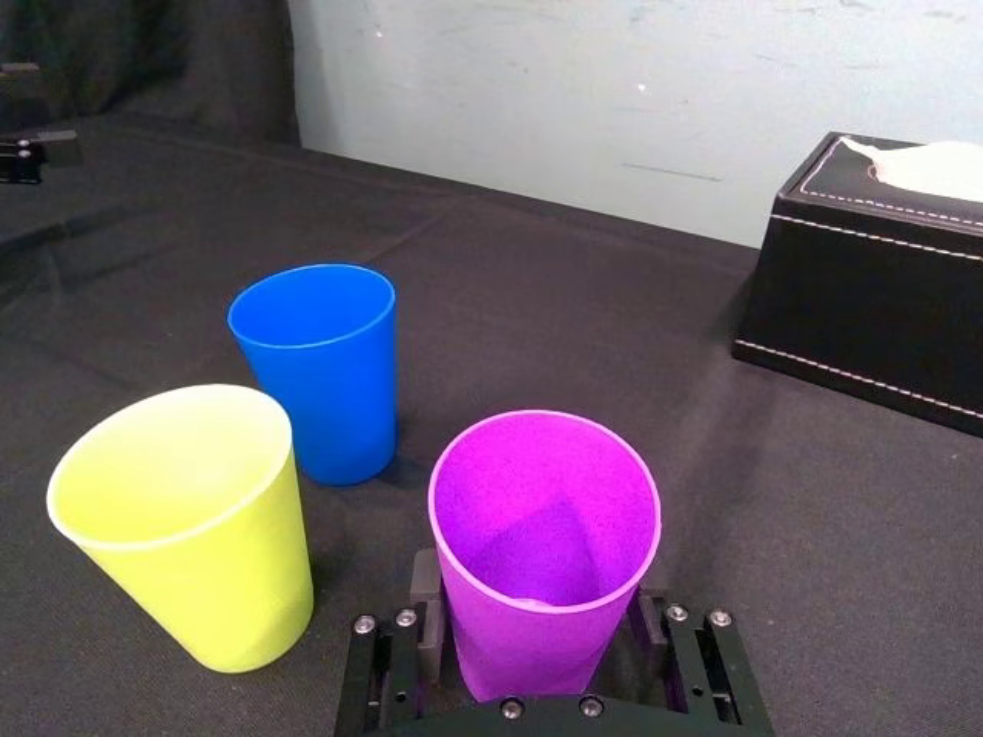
width across the blue cup @ 315,370 (mm)	54
the black leather tissue box @ 876,275 distance from lens (mm)	276
closer: the blue cup @ 315,370 or the purple cup @ 547,522	purple cup
real length of the blue cup @ 315,370 (mm)	92
